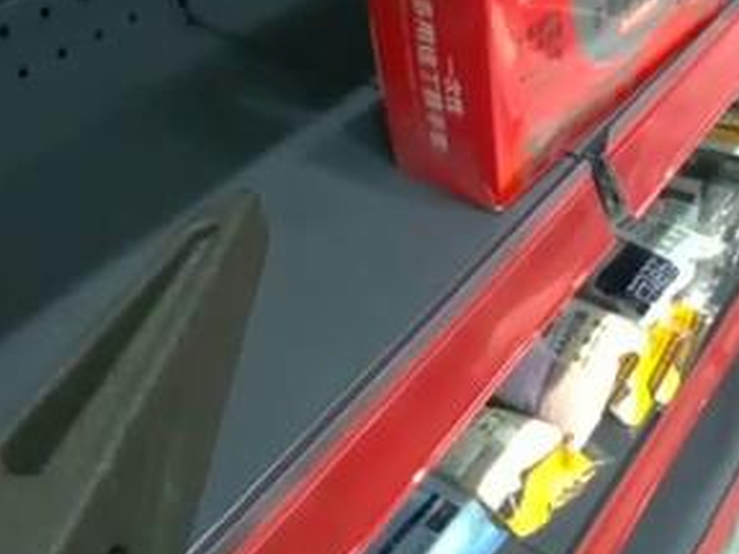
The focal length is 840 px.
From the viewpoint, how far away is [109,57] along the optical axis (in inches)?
22.82

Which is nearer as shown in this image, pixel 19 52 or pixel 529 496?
pixel 19 52

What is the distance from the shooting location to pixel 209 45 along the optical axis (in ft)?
1.87

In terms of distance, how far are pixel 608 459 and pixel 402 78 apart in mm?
496

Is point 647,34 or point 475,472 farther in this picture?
point 475,472

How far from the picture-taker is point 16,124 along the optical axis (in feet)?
1.78

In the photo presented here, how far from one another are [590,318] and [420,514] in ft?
0.76

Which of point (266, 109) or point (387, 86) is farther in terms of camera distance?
point (266, 109)

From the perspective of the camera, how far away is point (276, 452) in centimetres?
31.4

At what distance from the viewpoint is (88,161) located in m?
0.50

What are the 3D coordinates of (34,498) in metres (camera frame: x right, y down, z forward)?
(-0.031, 0.021, 0.088)

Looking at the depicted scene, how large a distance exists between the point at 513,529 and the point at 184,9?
0.48 m

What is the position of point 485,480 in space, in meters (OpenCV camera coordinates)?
(0.098, 0.172, 0.714)

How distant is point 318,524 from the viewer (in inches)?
12.39

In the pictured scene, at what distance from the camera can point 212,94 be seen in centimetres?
52.1

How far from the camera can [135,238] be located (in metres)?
0.43

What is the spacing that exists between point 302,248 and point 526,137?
0.11m
